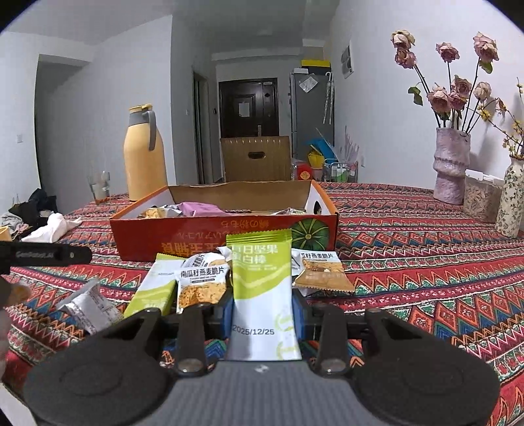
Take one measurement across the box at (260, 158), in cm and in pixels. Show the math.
Real size: about 37.7 cm
Edge pixels: (223, 160), (290, 158)
Size in the image = sqrt((290 - 223)^2 + (160 - 158)^2) = 67 px
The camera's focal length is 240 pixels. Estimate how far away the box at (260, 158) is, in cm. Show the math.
Depth = focal length * real size / size in the image = 240 * 37.7 / 67 = 135.0 cm
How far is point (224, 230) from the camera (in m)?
0.307
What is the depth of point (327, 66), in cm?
263.3
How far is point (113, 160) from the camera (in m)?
2.753
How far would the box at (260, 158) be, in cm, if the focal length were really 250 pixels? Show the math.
Depth = focal length * real size / size in the image = 250 * 37.7 / 67 = 140.7 cm
